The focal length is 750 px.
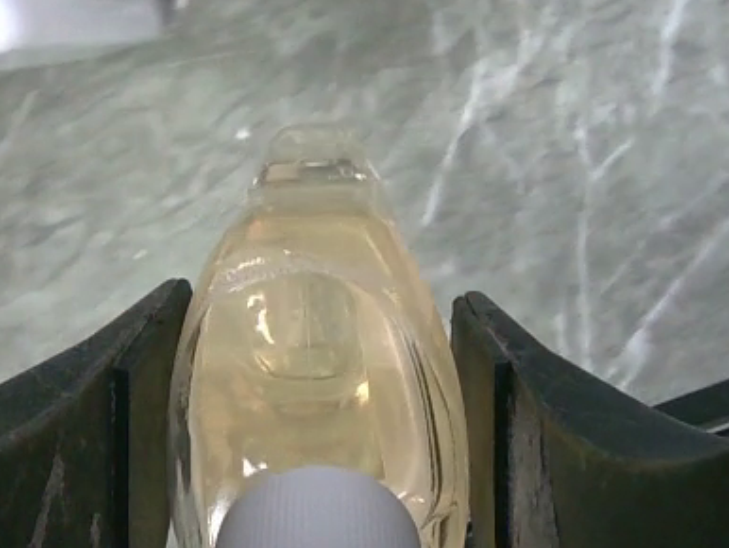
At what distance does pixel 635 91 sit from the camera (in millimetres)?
349

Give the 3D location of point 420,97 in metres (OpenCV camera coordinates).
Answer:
(0.026, -0.084, 0.346)

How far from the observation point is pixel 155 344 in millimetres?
119

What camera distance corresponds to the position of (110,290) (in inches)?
14.67

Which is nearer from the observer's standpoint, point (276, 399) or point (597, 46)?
point (276, 399)

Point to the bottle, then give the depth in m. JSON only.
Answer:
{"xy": [316, 390], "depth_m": 0.141}

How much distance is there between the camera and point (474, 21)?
0.336 metres

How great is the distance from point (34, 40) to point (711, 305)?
34.0 cm

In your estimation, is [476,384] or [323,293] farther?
[323,293]

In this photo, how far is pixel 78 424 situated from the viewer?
88 millimetres

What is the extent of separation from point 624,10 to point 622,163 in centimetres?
7.2

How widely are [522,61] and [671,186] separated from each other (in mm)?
98

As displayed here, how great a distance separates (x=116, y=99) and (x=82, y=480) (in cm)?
28.7

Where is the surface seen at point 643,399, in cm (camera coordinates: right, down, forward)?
(14.8, 6.6, 40.2)

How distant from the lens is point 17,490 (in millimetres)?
73

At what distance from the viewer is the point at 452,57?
34.1 cm

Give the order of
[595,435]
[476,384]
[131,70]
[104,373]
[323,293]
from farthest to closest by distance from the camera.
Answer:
1. [131,70]
2. [323,293]
3. [476,384]
4. [104,373]
5. [595,435]

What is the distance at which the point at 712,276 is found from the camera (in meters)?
0.381
